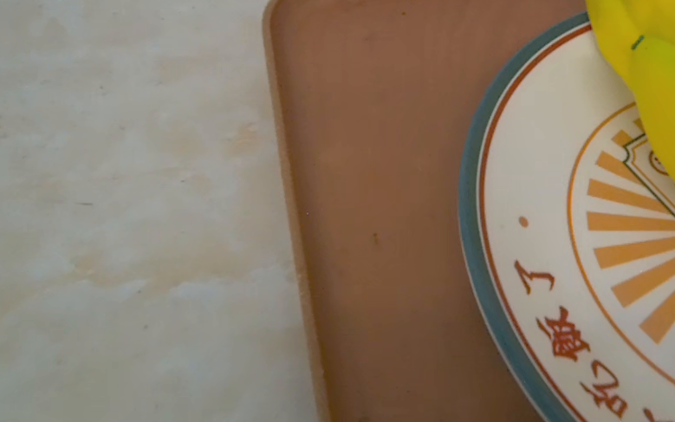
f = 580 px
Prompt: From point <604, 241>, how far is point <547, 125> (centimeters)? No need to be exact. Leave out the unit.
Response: 4

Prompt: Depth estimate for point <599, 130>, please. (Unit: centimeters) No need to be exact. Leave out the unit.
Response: 19

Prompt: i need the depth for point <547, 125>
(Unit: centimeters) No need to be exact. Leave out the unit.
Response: 19

